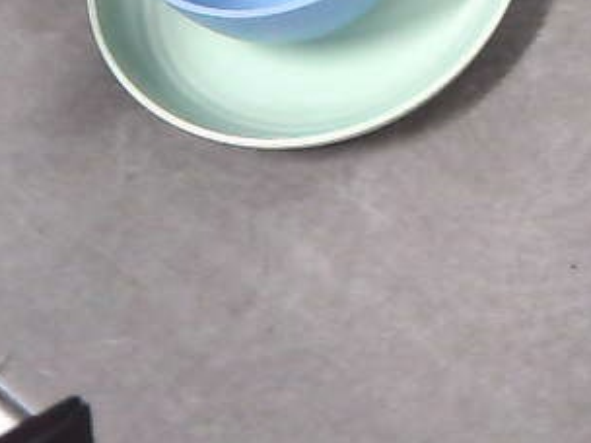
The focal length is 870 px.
Does the spot at pixel (173, 51) fall at a range of less than 24 cm from the camera? Yes or no?
Answer:
no
I'd like to know which is nearer the camera: the spot at pixel (133, 144) or the spot at pixel (345, 317).
Answer:
spot at pixel (345, 317)
I need to know if the spot at pixel (516, 47) is closer than 30 cm to the camera. Yes or no?
Answer:
no
What depth would a depth sensor at the camera report for the spot at pixel (278, 53) (centimetres)? Just the number.
Answer:
40.0
Find the distance between the spot at pixel (368, 102) and the camera. [centimetres] Just the number.
Answer:
37.3
